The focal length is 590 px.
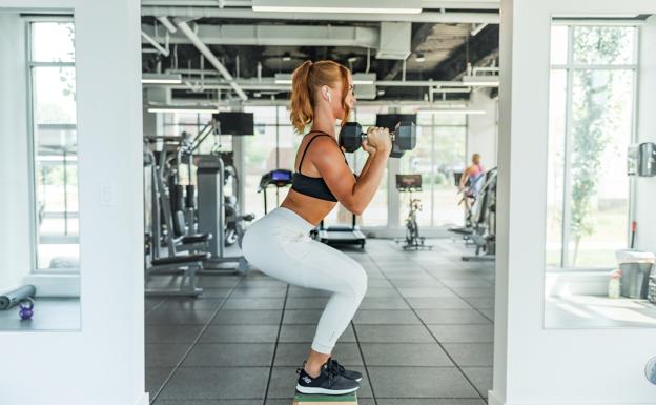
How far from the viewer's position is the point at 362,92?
11.9 m

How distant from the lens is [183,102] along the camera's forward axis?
572 inches

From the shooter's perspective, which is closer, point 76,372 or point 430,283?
point 76,372

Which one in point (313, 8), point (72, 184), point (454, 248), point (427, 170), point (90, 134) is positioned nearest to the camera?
point (90, 134)

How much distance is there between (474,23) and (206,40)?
3671mm

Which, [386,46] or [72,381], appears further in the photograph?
[386,46]

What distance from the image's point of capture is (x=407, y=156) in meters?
14.5

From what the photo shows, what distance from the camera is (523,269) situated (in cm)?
274

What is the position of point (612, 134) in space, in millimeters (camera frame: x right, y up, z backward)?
(2420, 582, -5031)

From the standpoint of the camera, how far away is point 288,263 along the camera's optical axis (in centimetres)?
251

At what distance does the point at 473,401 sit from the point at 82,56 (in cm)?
258

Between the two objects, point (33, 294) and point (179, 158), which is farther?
point (179, 158)

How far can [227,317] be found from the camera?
17.1 ft

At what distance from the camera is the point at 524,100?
8.87ft

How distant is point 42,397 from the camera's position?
9.07 ft

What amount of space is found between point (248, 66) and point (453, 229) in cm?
537

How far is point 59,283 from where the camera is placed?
3.63 metres

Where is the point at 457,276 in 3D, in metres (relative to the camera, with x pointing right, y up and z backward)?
(1.68, -0.95, -7.65)

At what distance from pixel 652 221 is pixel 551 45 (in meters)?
1.45

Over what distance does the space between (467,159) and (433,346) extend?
1071 cm

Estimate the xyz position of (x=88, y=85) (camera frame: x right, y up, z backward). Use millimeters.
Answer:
(-1093, 533, -2701)

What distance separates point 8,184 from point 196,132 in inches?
464

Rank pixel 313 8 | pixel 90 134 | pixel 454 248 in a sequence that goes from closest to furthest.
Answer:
pixel 90 134 < pixel 313 8 < pixel 454 248
